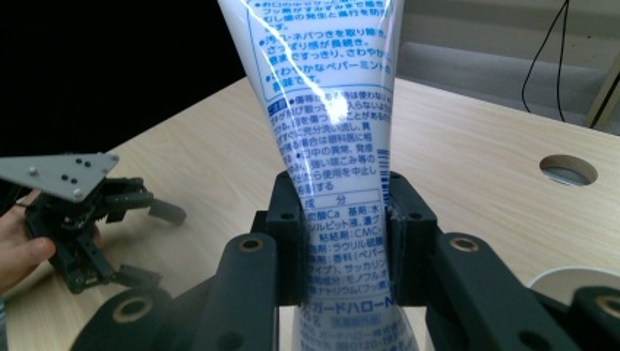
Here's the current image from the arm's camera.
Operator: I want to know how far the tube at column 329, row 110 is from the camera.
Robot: 8cm
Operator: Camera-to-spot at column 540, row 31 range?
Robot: 113cm
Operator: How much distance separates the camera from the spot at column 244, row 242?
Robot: 7cm
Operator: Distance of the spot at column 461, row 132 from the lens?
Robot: 42cm
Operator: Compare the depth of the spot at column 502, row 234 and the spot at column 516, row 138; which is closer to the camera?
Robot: the spot at column 502, row 234
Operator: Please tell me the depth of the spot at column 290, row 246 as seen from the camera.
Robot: 8cm
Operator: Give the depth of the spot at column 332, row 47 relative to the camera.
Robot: 8cm
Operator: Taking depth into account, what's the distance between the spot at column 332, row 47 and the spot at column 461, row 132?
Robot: 39cm
